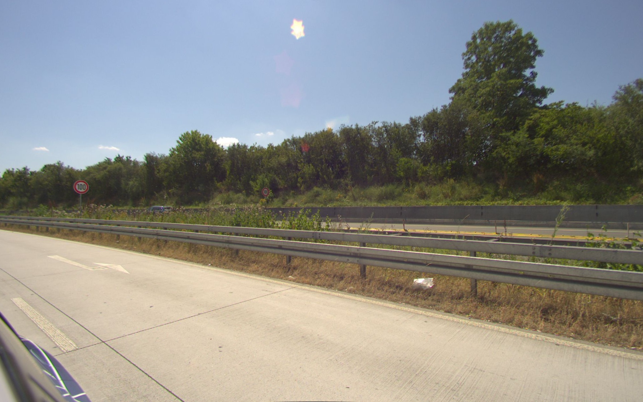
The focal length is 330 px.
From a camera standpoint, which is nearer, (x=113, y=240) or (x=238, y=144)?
(x=113, y=240)

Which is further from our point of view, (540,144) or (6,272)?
(540,144)

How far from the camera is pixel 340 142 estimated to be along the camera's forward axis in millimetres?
30729

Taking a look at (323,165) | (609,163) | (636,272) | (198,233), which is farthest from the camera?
(323,165)

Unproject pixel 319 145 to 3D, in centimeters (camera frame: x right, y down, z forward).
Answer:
(27, -470, 2960)

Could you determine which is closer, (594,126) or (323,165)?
(594,126)

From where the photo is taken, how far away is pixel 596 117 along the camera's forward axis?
1949 cm

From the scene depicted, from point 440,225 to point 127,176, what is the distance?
151 ft

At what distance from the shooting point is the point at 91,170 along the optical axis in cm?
5776

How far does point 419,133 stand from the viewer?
84.7 ft

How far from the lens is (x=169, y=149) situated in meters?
41.7

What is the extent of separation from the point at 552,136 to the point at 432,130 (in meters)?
7.47

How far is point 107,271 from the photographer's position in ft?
25.2

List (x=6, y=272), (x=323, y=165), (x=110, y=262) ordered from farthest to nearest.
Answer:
(x=323, y=165)
(x=110, y=262)
(x=6, y=272)

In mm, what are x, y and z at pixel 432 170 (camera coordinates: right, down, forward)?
(8076, -1987, 23328)

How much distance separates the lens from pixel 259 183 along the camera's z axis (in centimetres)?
3444

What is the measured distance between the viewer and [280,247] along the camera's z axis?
742 centimetres

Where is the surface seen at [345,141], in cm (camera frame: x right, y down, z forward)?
(246, -475, 2807)

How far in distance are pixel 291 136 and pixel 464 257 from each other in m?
28.1

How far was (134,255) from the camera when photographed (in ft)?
33.7

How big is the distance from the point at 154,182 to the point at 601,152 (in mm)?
47573

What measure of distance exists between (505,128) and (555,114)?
12.8 ft

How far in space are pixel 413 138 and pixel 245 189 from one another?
17618 mm
